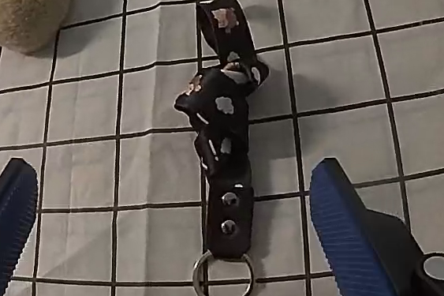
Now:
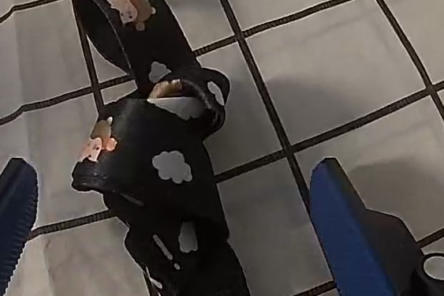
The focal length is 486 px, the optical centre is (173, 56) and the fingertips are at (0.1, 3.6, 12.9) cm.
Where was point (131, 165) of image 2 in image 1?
[205, 100]
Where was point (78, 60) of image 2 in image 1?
[193, 41]
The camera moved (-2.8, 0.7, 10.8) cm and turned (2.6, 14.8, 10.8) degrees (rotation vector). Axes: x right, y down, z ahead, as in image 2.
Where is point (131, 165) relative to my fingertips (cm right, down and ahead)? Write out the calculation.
Same point in image 1: (205, 100)
Lens distortion: small
Corrected for the turn = (205, 100) rotated by (-2.6, -14.8, -10.8) degrees = (89, 128)
Disparity in x = 89 − 131 = -42 px
Pixels from centre = 89 − 173 = -84 px
Depth = (focal length × move right − pixels from centre × move ahead) ÷ disparity = (486 × (-2.8) − (-84) × 10.8) ÷ (-42) = (-1360.8 − (-907.2)) ÷ (-42) = -453.6 ÷ (-42) = 10.8 cm
Right of the camera = (x − centre x) × depth ÷ focal length = (131 − 173) × 10.8 ÷ 486 = -0.9 cm
Down from the camera = (y − centre y) × depth ÷ focal length = (165 − 56) × 10.8 ÷ 486 = 2.4 cm
From the fingertips = (right, down, depth) − fingertips = (-0.9, 2.4, 10.8) − (0.1, 3.6, 12.9) = (-1.0, -1.2, -2.1) cm
Would closing now pinch that exact spot? maybe
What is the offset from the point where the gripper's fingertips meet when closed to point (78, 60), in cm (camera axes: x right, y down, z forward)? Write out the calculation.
Same point in image 1: (193, 41)
Lens distortion: small
Corrected for the turn = (193, 41) rotated by (-2.6, -14.8, -10.8) degrees = (65, 71)
Disparity in x = 65 − 78 = -13 px
Pixels from centre = 65 − 173 = -108 px
Depth = (focal length × move right − pixels from centre × move ahead) ÷ disparity = (486 × (-2.8) − (-108) × 10.8) ÷ (-13) = (-1360.8 − (-1166.4)) ÷ (-13) = -194.4 ÷ (-13) = 15.0 cm
Right of the camera = (x − centre x) × depth ÷ focal length = (78 − 173) × 15.0 ÷ 486 = -2.9 cm
Down from the camera = (y − centre y) × depth ÷ focal length = (60 − 56) × 15.0 ÷ 486 = 0.1 cm
From the fingertips = (right, down, depth) − fingertips = (-2.9, 0.1, 15.0) − (0.1, 3.6, 12.9) = (-3.0, -3.5, 2.1) cm
Would closing now pinch that exact spot? no
